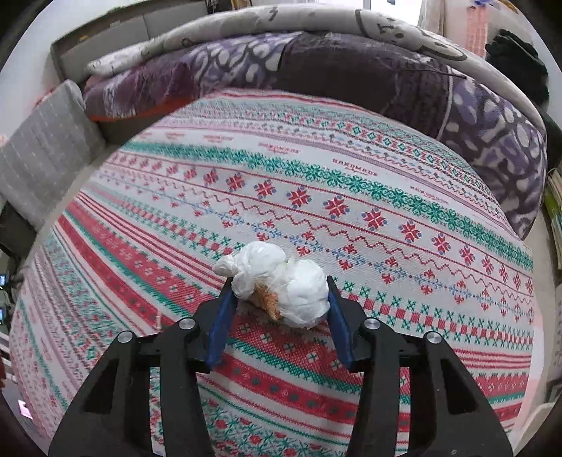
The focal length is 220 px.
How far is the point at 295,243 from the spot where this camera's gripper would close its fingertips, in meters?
0.03

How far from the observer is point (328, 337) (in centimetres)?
11.2

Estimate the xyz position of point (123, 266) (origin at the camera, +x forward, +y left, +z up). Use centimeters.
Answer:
(14.6, 13.4, -3.1)

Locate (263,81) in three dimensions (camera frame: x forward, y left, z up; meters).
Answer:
(0.298, 0.029, 0.245)

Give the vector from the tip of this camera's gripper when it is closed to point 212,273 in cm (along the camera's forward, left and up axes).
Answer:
(1.0, 4.8, 0.7)

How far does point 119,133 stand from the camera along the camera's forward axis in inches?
28.72

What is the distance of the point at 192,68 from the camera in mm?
338

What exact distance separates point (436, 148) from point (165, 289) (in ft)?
1.02

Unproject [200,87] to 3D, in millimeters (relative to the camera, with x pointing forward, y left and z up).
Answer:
(356, 167, 296)

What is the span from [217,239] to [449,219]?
18.5cm

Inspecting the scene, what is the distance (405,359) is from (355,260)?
77 millimetres

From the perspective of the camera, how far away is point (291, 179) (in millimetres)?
168

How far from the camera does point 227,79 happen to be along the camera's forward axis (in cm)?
31.7

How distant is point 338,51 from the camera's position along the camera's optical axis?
23.2cm

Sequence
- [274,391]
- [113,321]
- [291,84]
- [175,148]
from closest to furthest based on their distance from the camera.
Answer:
[274,391] → [113,321] → [175,148] → [291,84]

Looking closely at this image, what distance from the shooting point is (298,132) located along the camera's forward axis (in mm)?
208

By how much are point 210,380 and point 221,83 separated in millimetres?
431

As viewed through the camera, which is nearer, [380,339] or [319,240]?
[380,339]

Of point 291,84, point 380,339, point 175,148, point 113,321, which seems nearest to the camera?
point 380,339

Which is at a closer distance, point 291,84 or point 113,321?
point 113,321

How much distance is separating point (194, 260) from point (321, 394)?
0.12 meters

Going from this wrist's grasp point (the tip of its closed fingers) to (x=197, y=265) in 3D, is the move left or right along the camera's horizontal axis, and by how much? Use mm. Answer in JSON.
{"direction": "left", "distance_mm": 60}

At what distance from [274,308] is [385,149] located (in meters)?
0.18

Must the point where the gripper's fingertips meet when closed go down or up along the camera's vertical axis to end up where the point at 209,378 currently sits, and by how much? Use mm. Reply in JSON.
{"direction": "down", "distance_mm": 52}

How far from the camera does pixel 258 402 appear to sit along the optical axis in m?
0.09

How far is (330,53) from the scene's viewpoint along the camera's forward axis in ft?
0.78
